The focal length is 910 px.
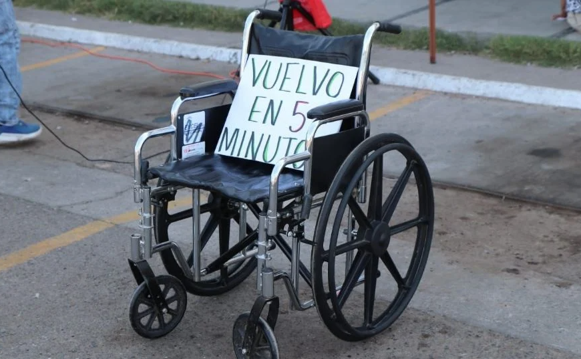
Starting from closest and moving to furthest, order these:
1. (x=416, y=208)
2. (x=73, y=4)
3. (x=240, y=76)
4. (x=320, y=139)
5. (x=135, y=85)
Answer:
(x=320, y=139) → (x=240, y=76) → (x=416, y=208) → (x=135, y=85) → (x=73, y=4)

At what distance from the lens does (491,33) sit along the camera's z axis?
8273mm

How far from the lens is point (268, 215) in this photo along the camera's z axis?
3330 millimetres

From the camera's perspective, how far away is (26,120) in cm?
728

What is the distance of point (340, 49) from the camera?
3.95 m

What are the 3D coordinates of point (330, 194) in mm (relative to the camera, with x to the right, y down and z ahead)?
(147, 54, 3348)

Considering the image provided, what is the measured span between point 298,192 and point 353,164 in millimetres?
251

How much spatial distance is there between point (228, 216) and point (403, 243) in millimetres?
1096

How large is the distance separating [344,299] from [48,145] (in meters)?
3.70

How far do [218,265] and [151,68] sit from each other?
201 inches

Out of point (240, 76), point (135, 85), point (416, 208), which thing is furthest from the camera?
point (135, 85)

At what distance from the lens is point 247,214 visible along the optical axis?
5297mm

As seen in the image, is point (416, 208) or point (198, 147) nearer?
point (198, 147)

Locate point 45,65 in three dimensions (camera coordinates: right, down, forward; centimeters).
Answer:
(-244, -113, 905)

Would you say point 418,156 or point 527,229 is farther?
point 527,229

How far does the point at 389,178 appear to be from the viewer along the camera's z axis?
5.77 meters

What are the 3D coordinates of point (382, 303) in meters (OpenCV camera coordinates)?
(0.43, 0.57, 4.18)

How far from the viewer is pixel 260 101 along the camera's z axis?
4070 millimetres

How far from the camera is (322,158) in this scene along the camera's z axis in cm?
357

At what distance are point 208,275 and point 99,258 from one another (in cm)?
69

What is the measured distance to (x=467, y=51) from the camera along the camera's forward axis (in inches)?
325

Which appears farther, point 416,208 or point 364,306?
point 416,208

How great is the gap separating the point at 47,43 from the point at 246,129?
6.60 metres
